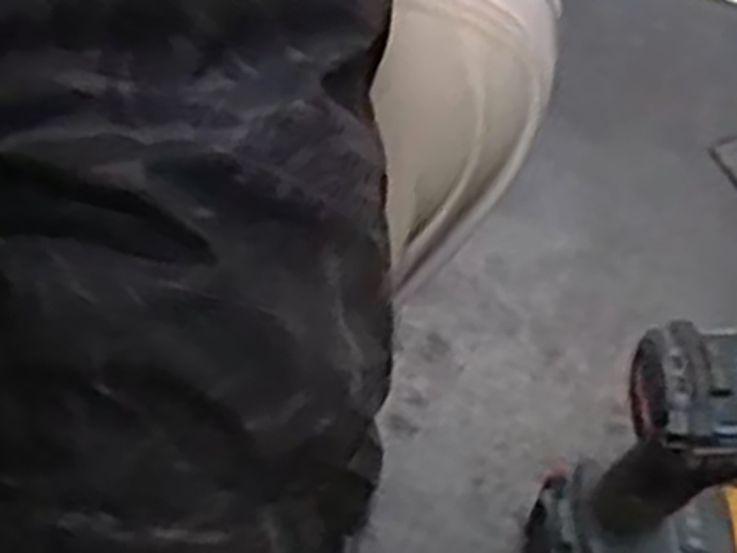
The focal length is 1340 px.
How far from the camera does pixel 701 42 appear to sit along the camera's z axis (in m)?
0.991

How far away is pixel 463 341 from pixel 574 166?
0.524ft

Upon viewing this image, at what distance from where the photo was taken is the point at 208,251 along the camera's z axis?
0.889 ft

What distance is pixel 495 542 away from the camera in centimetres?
80.4

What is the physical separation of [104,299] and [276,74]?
0.065 meters

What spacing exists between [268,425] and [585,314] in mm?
635

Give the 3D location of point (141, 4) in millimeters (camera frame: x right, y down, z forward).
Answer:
(-47, -56, 279)

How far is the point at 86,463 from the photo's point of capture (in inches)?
10.67

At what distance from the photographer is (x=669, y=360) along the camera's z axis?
0.582m

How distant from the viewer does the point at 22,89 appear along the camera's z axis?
27.8cm

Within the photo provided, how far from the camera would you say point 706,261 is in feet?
3.010

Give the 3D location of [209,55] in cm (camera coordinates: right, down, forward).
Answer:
(-3.4, -4.7, 28.6)

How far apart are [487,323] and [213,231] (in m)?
0.619

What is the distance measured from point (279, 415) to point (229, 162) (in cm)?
5.3

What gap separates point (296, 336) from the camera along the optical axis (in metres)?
0.281

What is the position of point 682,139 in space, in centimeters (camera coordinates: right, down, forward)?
(22.3, -9.7, 95.0)

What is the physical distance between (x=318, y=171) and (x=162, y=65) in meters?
0.039

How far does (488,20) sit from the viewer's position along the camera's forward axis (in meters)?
0.369
